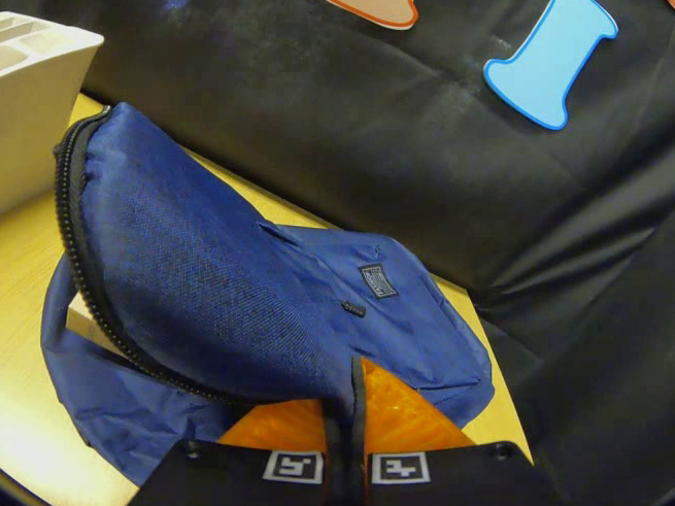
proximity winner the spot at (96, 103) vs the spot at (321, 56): spot at (321, 56)
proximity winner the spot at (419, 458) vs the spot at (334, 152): spot at (419, 458)
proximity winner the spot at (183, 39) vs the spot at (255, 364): spot at (255, 364)
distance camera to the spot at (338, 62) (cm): 39.1
